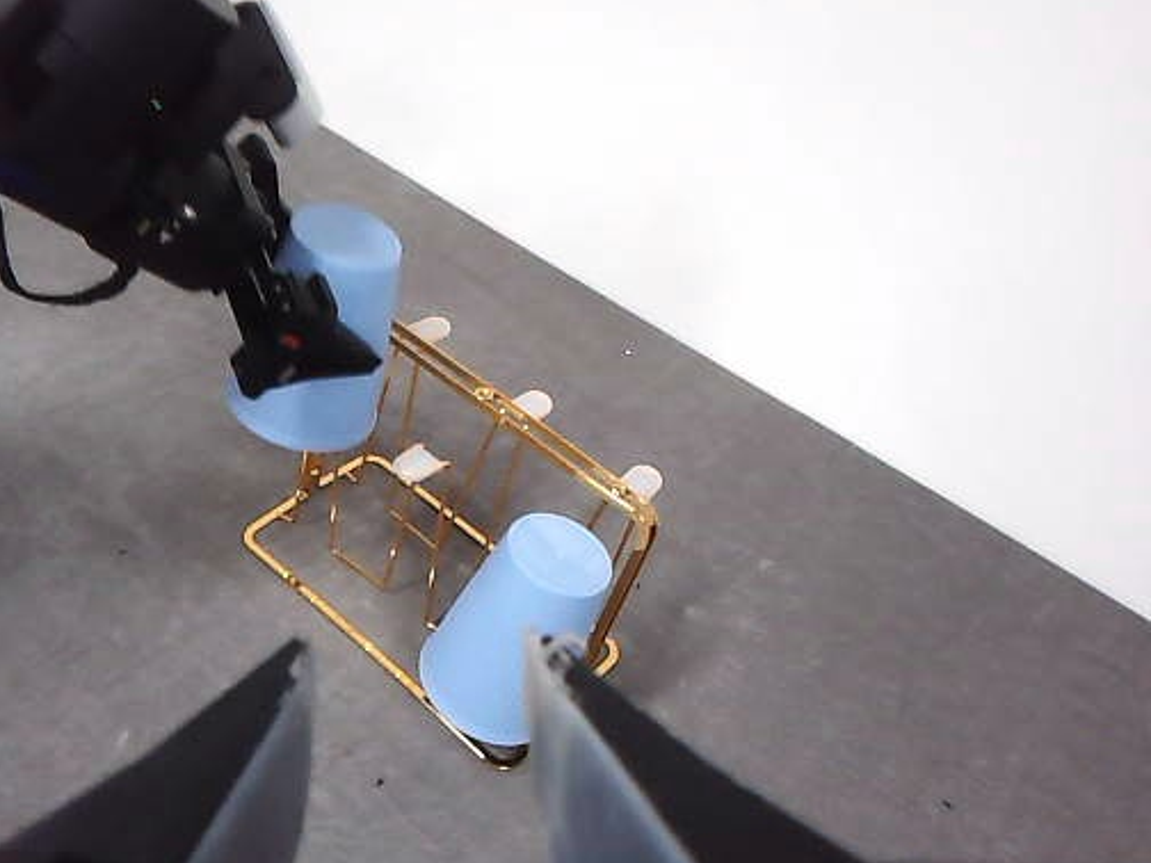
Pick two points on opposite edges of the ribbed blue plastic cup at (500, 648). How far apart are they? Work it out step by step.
Actual span: about 12.6 cm
Edges: (457, 725), (574, 521)
Span in the image = sqrt((574 - 457)^2 + (725 - 521)^2) = 235 px
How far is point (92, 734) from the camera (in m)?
0.544
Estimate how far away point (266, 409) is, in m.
0.513
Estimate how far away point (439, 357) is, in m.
0.555
